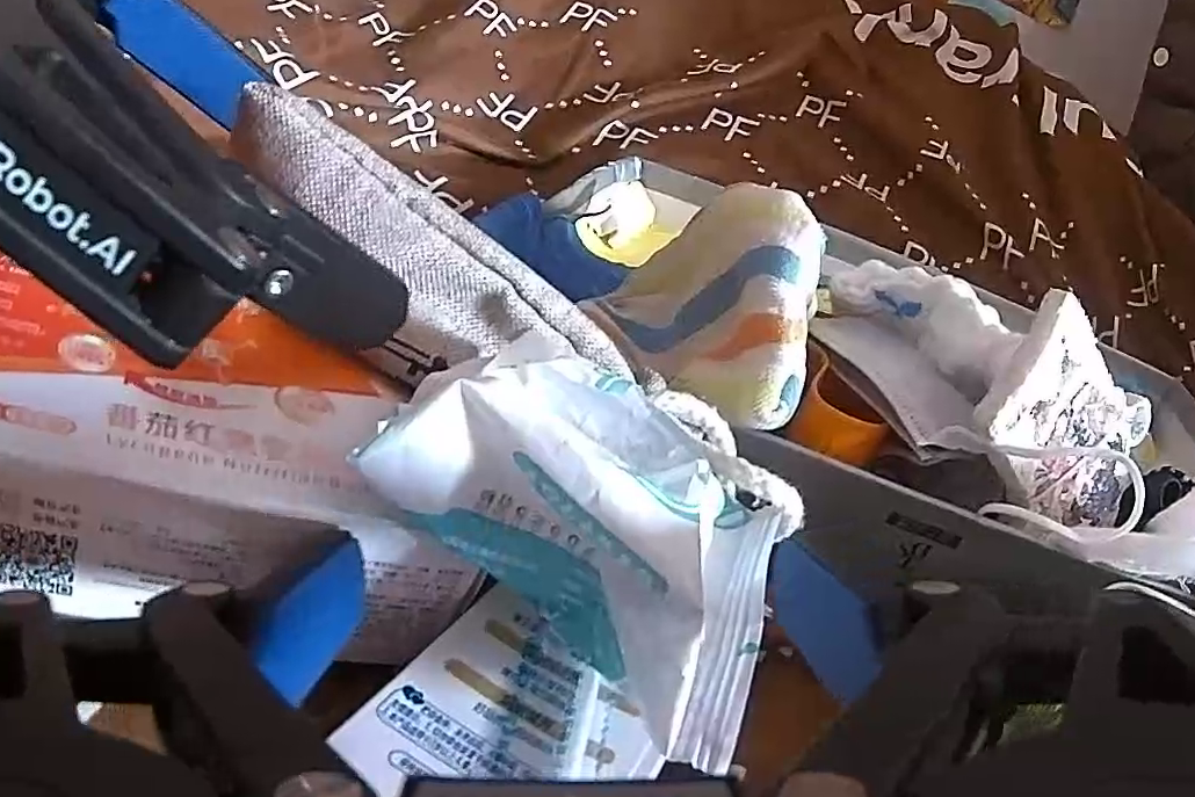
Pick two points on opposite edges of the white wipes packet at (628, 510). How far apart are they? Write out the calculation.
Physical size ≈ 4.7 cm
Endpoints: (539, 612), (693, 437)
Apparent size = sqrt((693 - 539)^2 + (612 - 437)^2) = 233 px
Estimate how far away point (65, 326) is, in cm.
16.1
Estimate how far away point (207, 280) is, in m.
0.11
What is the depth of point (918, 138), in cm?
53.8
